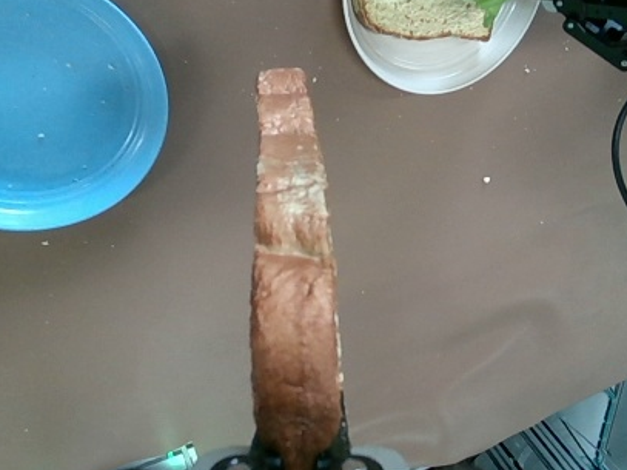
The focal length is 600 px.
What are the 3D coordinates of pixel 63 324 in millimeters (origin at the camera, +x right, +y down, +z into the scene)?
(-225, 80, 555)

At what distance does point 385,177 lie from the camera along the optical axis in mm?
594

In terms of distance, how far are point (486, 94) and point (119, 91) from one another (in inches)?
13.69

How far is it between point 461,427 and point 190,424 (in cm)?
41.8

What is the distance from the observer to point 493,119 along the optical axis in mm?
604

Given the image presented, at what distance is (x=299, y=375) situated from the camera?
119 mm

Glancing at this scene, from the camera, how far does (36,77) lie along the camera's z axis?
429mm

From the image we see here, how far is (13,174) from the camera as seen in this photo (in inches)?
18.15

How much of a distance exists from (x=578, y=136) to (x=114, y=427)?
59.8 centimetres

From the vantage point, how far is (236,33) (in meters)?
0.466

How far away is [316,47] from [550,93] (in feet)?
0.903

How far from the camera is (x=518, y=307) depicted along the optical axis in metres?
0.788

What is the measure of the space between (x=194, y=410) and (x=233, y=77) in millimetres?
376

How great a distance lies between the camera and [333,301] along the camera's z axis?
12.2 centimetres

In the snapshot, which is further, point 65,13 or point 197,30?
point 197,30

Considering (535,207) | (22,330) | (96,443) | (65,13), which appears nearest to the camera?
(65,13)

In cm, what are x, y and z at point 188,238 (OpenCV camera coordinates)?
(-11.3, 0.2, 55.2)

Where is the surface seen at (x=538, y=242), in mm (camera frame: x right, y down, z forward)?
(281, 9, 732)

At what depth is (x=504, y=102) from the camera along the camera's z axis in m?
0.597

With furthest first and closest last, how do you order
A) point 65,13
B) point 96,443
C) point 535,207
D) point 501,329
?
point 501,329 → point 535,207 → point 96,443 → point 65,13

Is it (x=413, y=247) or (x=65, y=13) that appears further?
(x=413, y=247)

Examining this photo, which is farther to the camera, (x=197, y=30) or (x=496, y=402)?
(x=496, y=402)

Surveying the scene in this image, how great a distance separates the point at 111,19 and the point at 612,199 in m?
0.626
